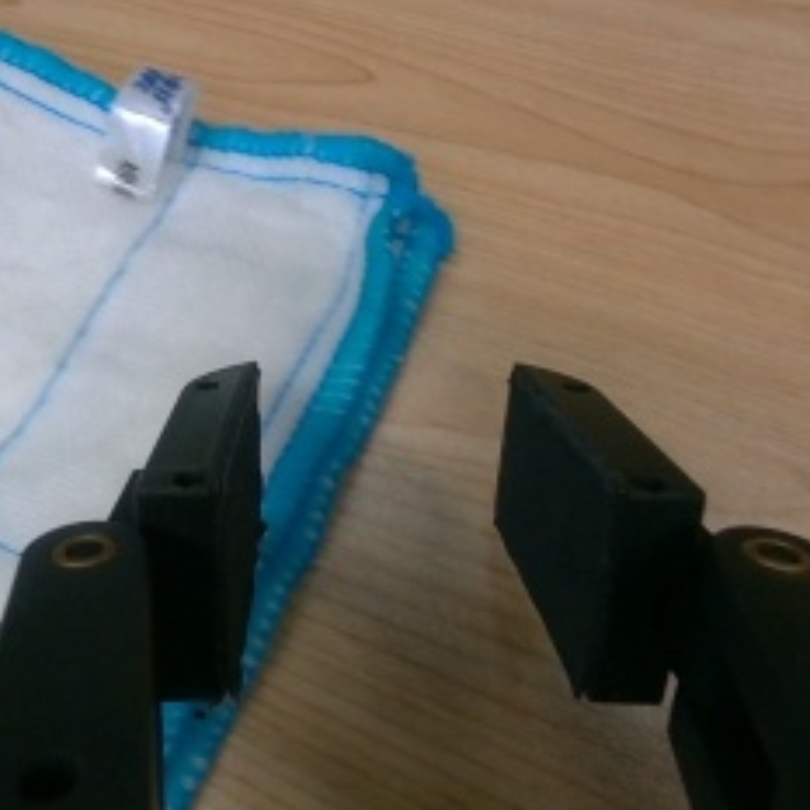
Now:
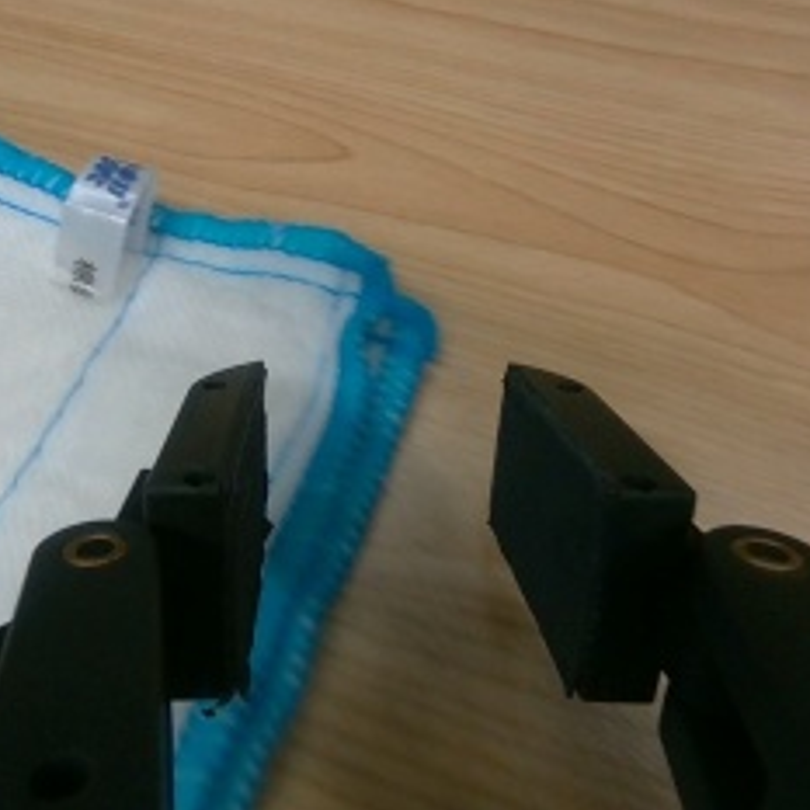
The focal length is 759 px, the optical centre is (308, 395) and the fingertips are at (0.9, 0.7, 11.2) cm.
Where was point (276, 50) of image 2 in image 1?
out of view
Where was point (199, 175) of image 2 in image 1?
[233, 96]
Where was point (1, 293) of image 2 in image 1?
[47, 188]
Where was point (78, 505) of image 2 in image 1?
[124, 378]
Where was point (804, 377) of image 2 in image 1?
[802, 278]
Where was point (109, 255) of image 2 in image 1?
[151, 157]
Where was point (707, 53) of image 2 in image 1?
out of view
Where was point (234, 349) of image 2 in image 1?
[268, 243]
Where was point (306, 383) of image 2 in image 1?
[335, 277]
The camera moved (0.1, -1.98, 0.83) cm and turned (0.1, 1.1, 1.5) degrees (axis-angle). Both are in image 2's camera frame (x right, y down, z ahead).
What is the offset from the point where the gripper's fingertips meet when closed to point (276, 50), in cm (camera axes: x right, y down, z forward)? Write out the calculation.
Match in image 1: out of view, so can't triangulate
Estimated depth: about 17.7 cm
Right of the camera = (x - centre x) * depth / focal length = (276 - 308) * 17.7 / 759 = -0.7 cm
Down from the camera = (y - centre y) * depth / focal length = (50 - 395) * 17.7 / 759 = -8.0 cm
From the fingertips = (right, down, depth) - fingertips = (-0.7, -8.0, 17.7) - (0.9, 0.7, 11.2) = (-1.6, -8.7, 6.5) cm
Between the fingers? no
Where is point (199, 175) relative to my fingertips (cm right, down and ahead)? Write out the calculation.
Match in image 1: (233, 96)
Lens distortion: small
With the camera's turn undone = (233, 96) rotated by (-0.1, -1.1, -1.5) degrees = (211, 99)
Disparity in y = 99 - 175 = -76 px
Pixels from centre = 99 - 395 = -296 px
Depth = (focal length * move down - pixels from centre * move ahead) / disparity = (759 * (-1.98) - (-296) * 0.83) / (-76) = (-1502.82 - (-245.68)) / (-76) = -1257.14 / (-76) = 16.5 cm
Right of the camera = (x - centre x) * depth / focal length = (199 - 308) * 16.5 / 759 = -2.4 cm
Down from the camera = (y - centre y) * depth / focal length = (175 - 395) * 16.5 / 759 = -4.8 cm
From the fingertips = (right, down, depth) - fingertips = (-2.4, -4.8, 16.5) - (0.9, 0.7, 11.2) = (-3.3, -5.5, 5.3) cm
Between the fingers? no
